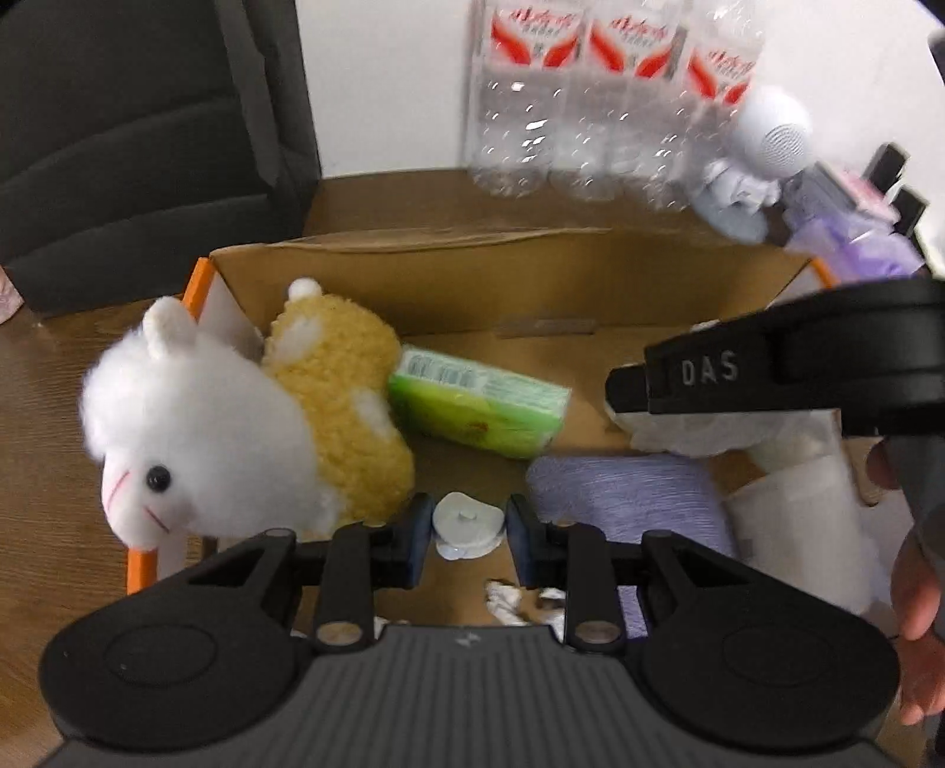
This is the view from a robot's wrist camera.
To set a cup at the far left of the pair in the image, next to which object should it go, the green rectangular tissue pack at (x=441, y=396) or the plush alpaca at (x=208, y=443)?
The plush alpaca.
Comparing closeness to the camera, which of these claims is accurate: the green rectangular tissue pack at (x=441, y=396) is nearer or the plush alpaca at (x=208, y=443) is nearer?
The plush alpaca is nearer.
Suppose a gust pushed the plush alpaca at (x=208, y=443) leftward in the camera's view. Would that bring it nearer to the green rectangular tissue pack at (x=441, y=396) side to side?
No.
